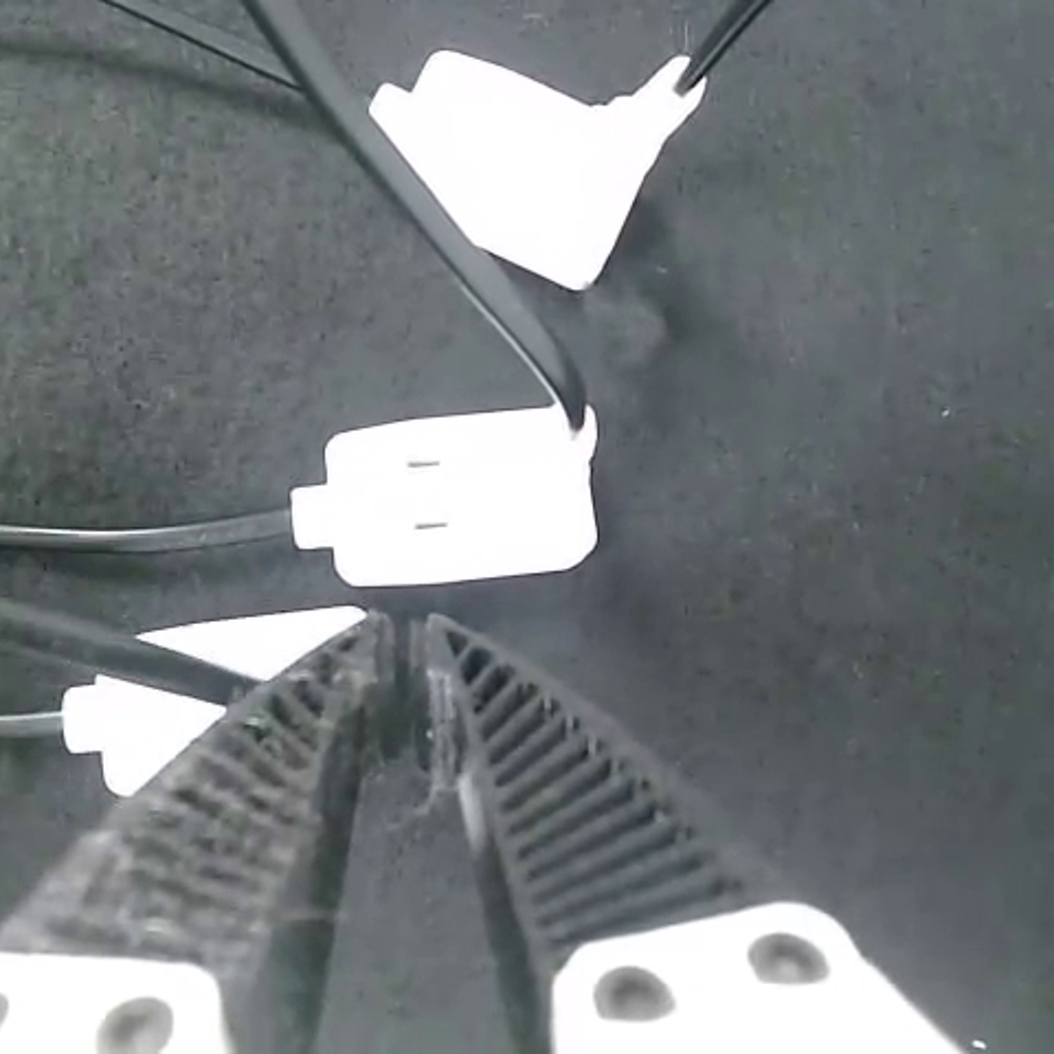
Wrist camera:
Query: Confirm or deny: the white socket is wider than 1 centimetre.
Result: Yep
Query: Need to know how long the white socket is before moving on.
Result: Approximately 5.6 centimetres
